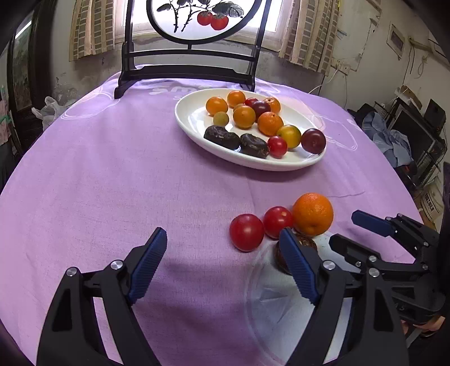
1. Is the tomato at x=246, y=226 thinner than 6 cm in width?
yes
2. Would you say the white plate at x=193, y=117 is farther from the viewer than the tomato at x=246, y=226, or closer to the viewer?
farther
3. The dark brown fruit at x=252, y=145 is the goal: which vertical direction on screen gets the tomato at x=246, y=226 there?
up
4. Using the tomato at x=246, y=226 as the baseline, is the dark brown fruit at x=252, y=145 closer to the camera or farther from it?
farther
5. In the image, to move the white plate at x=193, y=117 to the tomato at x=246, y=226, is the direction down or up?
down
